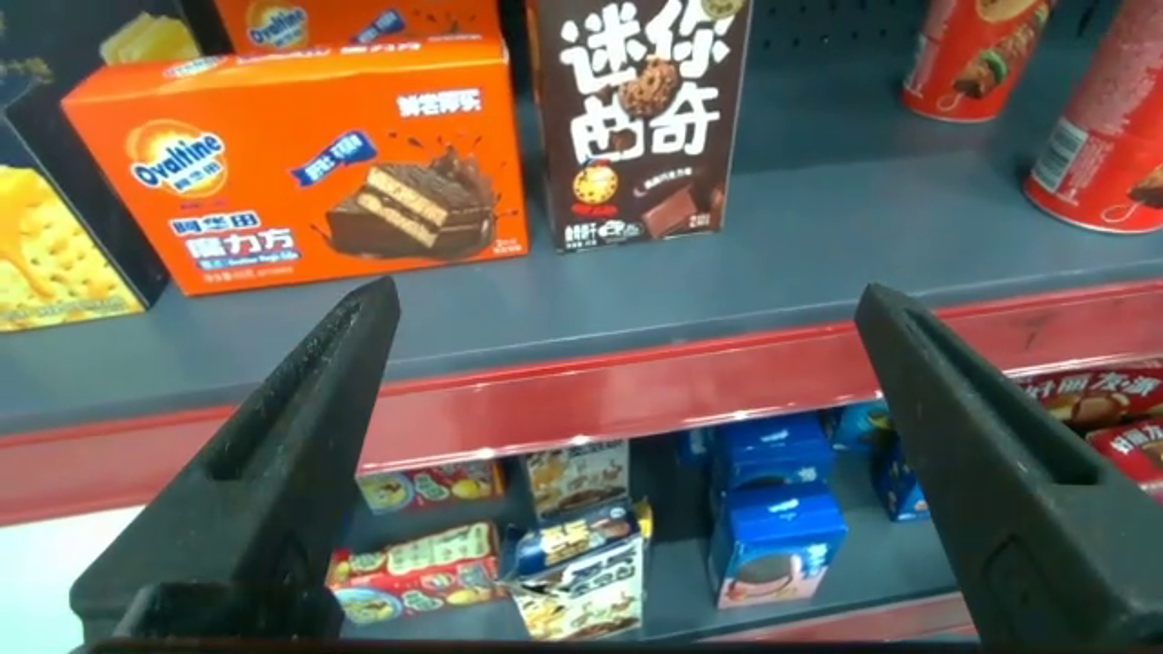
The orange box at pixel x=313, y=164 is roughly 11.3 centimetres across.
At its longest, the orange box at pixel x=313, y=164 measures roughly 18.5 centimetres.
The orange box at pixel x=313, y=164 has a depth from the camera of 27.3 centimetres.
